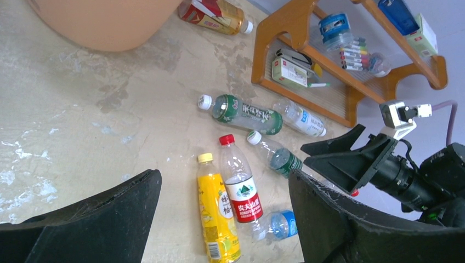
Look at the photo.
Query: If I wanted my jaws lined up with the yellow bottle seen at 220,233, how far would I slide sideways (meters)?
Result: left: 0.022
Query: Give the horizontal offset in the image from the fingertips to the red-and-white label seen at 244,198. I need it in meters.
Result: right: 0.027
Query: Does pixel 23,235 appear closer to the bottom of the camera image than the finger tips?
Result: yes
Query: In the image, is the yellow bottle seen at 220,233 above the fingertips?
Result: no
